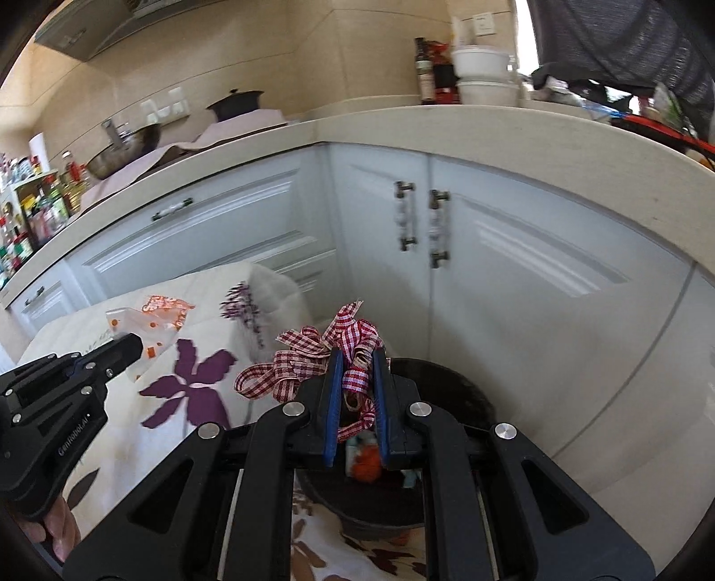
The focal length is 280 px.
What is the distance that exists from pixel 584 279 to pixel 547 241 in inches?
2.18

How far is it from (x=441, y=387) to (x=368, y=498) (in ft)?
0.71

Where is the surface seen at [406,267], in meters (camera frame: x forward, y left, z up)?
(0.534, -0.094, 0.040)

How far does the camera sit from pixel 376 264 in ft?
2.19

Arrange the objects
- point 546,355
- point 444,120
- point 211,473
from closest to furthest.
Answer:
point 211,473, point 444,120, point 546,355

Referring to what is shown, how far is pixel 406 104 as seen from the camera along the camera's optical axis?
72.5 cm

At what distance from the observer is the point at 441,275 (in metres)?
0.43

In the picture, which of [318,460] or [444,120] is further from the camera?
[444,120]

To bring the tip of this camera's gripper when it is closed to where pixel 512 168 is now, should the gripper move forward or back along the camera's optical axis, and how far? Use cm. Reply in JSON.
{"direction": "forward", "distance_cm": 7.6}

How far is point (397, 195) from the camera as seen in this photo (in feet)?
1.30

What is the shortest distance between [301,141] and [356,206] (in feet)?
0.73

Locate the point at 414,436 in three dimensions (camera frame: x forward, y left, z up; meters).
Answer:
(0.069, -0.016, -0.042)

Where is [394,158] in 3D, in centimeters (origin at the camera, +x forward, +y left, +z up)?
(41.5, -5.9, 21.3)

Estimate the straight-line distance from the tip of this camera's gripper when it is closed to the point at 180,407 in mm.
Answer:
187

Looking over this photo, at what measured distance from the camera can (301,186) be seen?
2.253ft

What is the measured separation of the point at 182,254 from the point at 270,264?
0.26 m

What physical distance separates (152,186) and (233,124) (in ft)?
1.03

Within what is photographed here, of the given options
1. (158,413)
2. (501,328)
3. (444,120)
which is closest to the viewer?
(158,413)

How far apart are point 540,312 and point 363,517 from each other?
12.54 inches

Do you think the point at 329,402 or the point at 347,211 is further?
the point at 347,211

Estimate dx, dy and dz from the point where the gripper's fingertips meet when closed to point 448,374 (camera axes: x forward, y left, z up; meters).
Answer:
(0.269, -0.138, -0.097)

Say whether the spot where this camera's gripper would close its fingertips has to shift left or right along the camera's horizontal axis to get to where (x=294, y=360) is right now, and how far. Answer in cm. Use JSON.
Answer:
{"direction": "left", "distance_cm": 3.4}

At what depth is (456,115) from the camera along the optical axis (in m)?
0.23

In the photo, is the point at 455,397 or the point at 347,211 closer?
the point at 455,397

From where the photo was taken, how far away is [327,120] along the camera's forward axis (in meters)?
0.54

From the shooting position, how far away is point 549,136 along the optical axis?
0.15 m

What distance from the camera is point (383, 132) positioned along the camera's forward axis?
36.9cm
